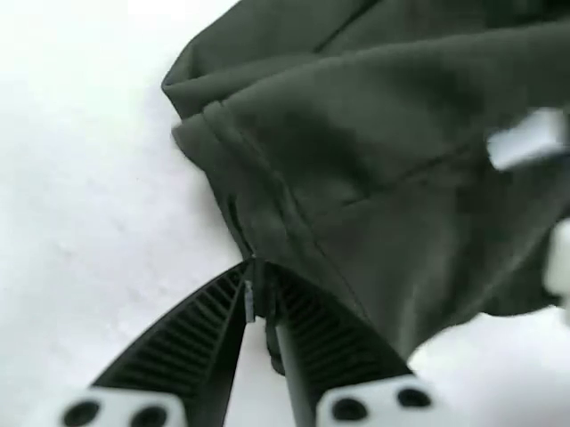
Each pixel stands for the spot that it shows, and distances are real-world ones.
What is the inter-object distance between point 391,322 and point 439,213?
0.05 meters

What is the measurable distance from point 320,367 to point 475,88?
121 millimetres

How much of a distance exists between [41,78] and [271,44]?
4.38 inches

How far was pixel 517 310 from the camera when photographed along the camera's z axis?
0.580ft

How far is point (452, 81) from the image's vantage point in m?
0.15

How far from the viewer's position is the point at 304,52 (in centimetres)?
17.2

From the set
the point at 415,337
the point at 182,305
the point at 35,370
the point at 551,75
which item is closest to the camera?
the point at 182,305

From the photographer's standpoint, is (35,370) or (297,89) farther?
(35,370)

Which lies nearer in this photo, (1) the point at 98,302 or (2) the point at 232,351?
(2) the point at 232,351

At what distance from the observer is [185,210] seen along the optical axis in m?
0.20

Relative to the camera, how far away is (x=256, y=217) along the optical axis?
0.578 ft

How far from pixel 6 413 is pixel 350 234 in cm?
21.6

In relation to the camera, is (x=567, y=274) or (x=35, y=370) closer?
(x=567, y=274)

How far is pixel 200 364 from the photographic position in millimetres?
88

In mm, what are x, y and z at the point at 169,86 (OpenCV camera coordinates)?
(-49, -54, 172)

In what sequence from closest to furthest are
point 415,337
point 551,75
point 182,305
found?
point 182,305, point 551,75, point 415,337

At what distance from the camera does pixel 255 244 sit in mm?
178

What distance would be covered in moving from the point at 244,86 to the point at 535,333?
0.584 feet

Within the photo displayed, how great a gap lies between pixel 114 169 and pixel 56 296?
0.07 metres

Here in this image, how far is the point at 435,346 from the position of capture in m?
0.20

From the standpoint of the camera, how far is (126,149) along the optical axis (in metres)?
0.19

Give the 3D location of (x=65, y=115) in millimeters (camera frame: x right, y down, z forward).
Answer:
(-105, -47, 193)

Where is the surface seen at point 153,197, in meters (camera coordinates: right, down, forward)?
(-0.064, -0.008, 0.196)
